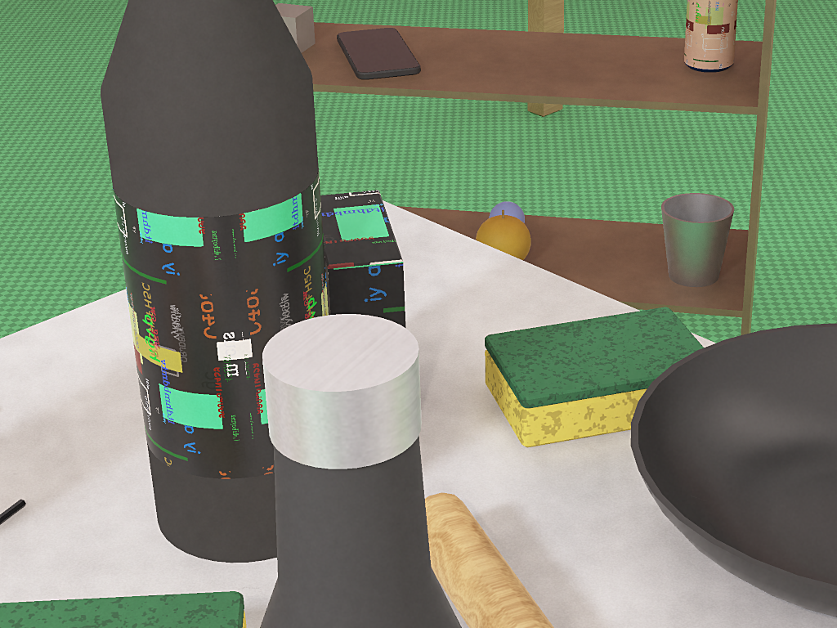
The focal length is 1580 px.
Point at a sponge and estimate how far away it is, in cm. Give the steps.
Pixel: (581, 372)
Edges: (491, 393), (671, 365)
Span in the image = √((671 - 491)² + (393 - 365)²) = 182 px
Physical span ≈ 8.2 cm
Distance from the camera = focal length · physical span / span in the image = 1580 · 8.2 / 182 = 71.2 cm
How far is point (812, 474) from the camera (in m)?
0.66
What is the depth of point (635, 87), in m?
1.66
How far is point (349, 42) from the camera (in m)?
1.80
